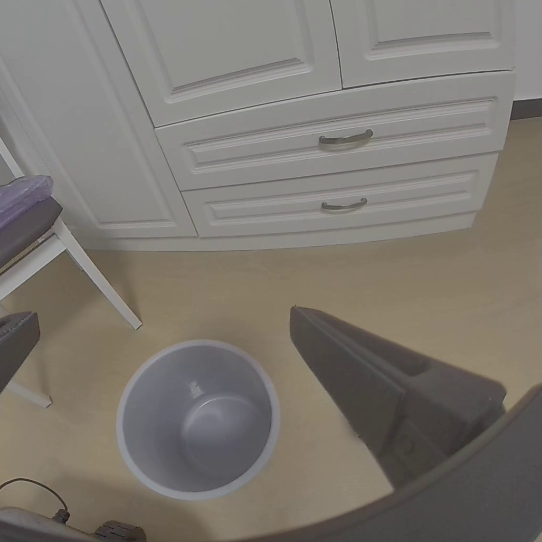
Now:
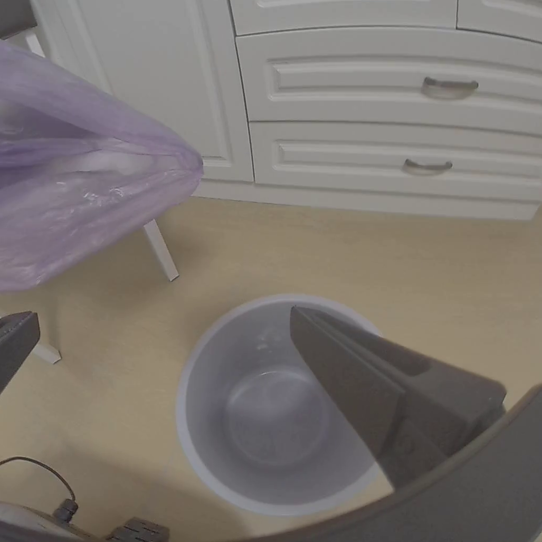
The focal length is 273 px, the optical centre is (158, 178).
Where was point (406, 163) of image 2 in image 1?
[324, 206]
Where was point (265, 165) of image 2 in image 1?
[203, 223]
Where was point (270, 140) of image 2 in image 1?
[201, 203]
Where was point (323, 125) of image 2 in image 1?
[241, 187]
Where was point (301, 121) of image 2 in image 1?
[222, 186]
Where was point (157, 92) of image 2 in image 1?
[104, 174]
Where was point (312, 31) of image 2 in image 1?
[213, 117]
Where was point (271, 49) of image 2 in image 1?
[184, 135]
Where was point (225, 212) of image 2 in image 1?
[180, 264]
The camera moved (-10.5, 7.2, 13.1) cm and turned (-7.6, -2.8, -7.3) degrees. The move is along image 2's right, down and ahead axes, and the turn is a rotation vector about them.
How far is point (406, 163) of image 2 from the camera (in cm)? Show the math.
In image 1: (324, 206)
Lens distortion: too large to triangulate
Depth ≈ 45.8 cm
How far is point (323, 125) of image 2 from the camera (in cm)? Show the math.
In image 1: (241, 187)
Lens distortion: too large to triangulate
Depth ≈ 50.4 cm
